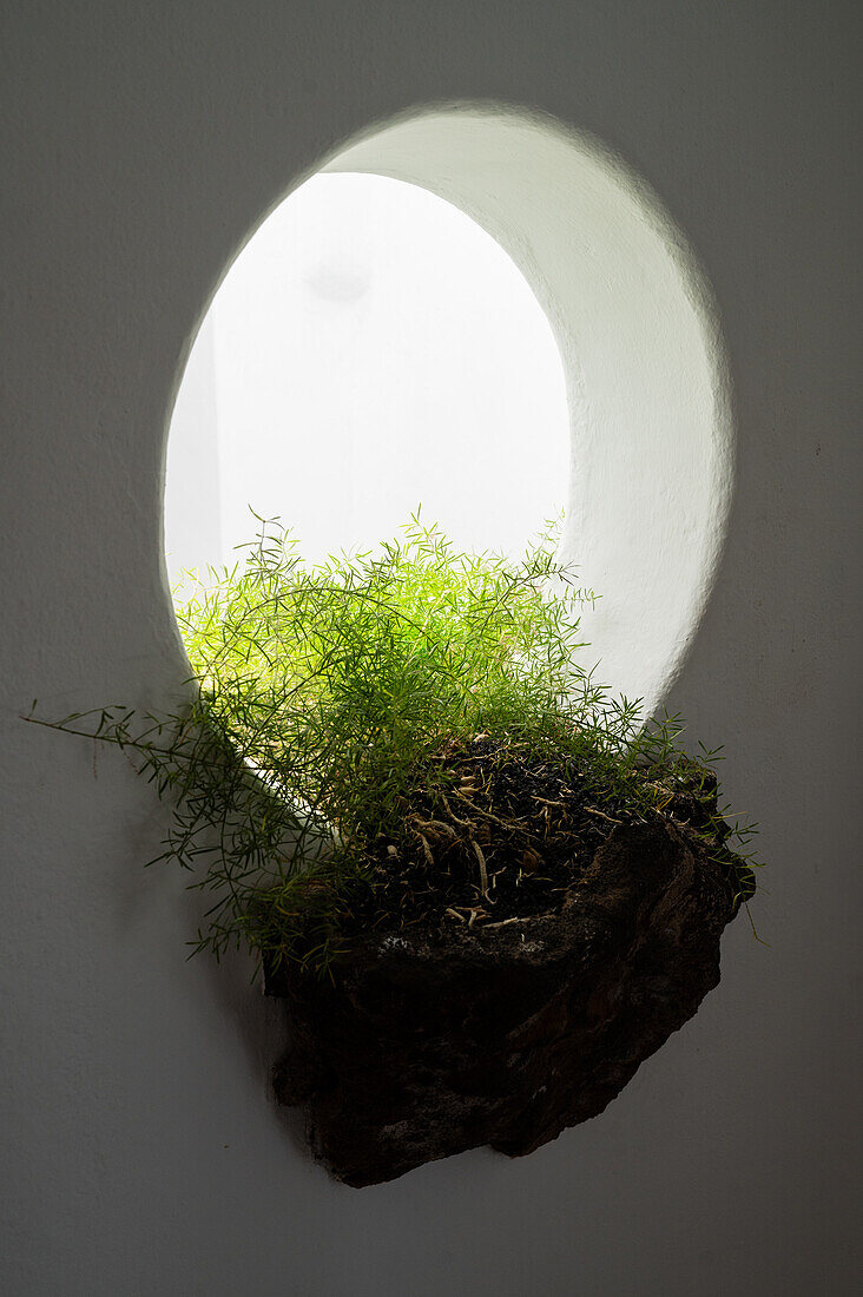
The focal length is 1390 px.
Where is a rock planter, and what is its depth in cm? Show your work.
Position in the image: (504, 1011)
Edge pixels: (309, 1112), (737, 890)
Span in pixels = sqrt((737 - 309)^2 + (1112 - 890)^2) = 482 px
True span ≈ 36.0 cm
Distance from the camera = focal length * true span / span in pixels = 1390 * 36.0 / 482 = 103.8 cm
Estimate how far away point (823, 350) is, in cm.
130.6
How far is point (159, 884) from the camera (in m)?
1.002
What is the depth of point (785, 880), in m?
1.380
